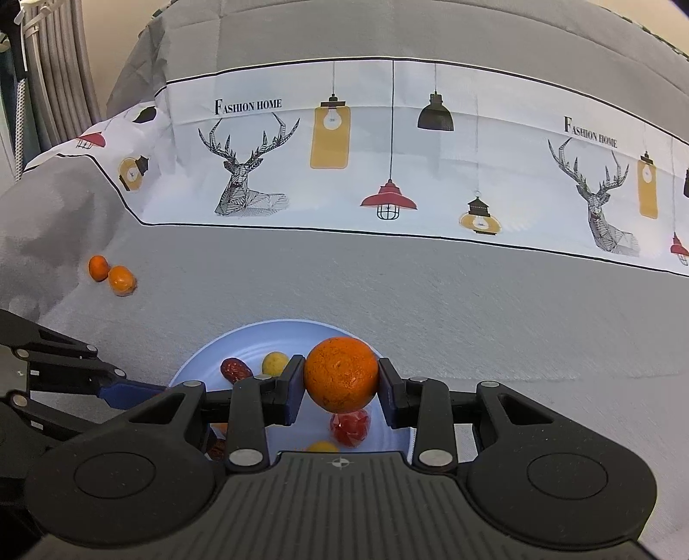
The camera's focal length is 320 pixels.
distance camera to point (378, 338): 30.6 centimetres
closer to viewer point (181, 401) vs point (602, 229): point (181, 401)
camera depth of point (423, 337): 30.4 centimetres
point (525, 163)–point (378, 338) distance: 38.6 centimetres
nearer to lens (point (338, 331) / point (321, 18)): point (338, 331)
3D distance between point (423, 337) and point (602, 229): 40.7 centimetres
